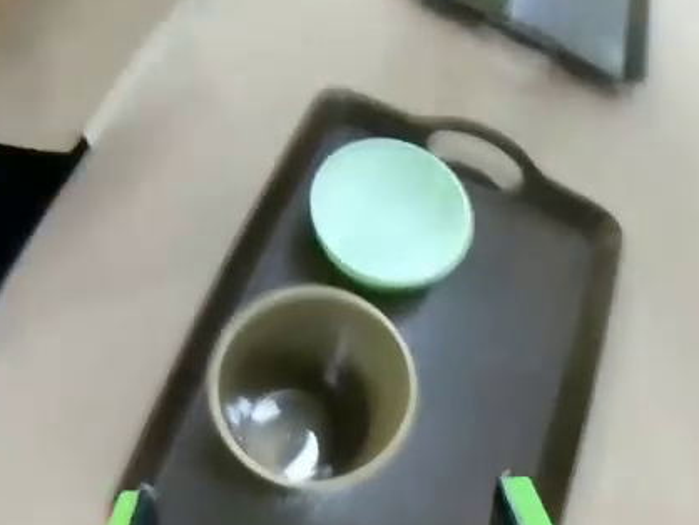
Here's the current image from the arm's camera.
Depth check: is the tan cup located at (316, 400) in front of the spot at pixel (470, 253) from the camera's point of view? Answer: yes
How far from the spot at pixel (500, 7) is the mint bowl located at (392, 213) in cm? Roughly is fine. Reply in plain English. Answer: About 34 cm.
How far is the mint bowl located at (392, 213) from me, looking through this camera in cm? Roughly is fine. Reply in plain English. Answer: It's 43 cm away.
